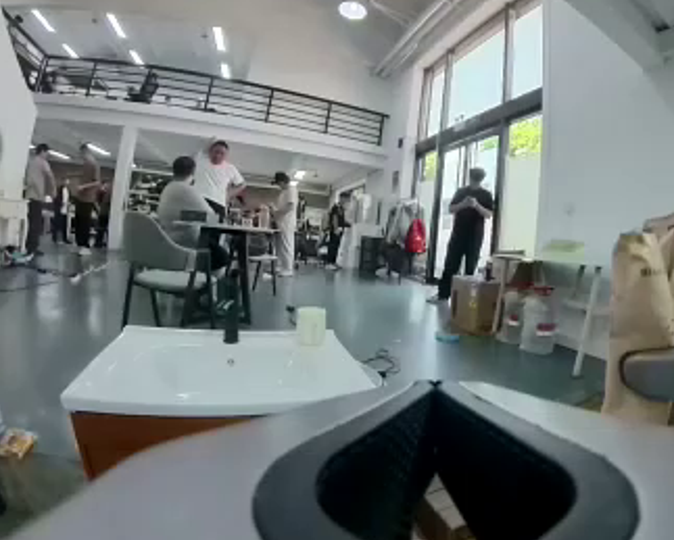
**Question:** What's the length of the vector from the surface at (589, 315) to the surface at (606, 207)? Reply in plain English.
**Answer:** Roughly 114 centimeters in a straight line.

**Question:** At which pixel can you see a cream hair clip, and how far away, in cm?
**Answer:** I can't find the cream hair clip in this picture.

